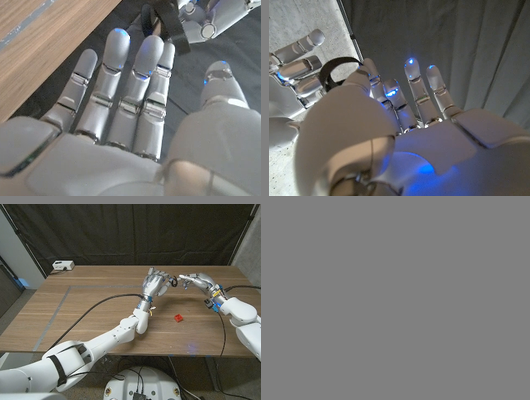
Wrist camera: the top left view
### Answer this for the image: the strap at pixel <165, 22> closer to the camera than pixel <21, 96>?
yes

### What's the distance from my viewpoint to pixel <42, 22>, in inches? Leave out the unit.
13.8

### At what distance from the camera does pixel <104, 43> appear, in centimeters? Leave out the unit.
67.5

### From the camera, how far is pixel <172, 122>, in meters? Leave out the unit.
0.676

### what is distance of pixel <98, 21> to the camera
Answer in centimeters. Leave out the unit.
61.4

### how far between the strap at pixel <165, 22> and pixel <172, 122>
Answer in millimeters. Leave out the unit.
544

